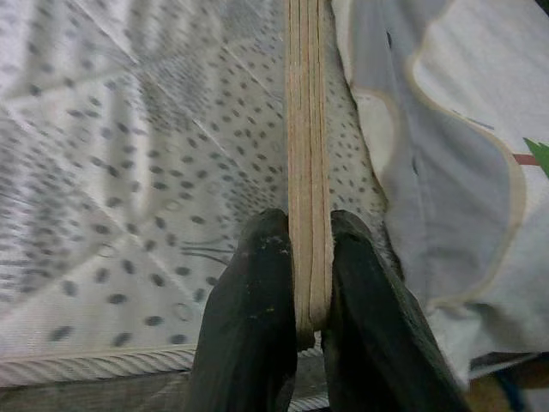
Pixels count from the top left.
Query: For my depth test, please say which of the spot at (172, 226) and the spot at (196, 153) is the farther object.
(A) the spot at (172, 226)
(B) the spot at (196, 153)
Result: B
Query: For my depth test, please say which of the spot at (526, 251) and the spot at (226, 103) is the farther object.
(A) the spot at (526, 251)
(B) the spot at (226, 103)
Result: B
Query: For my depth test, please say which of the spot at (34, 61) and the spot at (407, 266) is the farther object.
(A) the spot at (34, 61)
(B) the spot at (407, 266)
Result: B
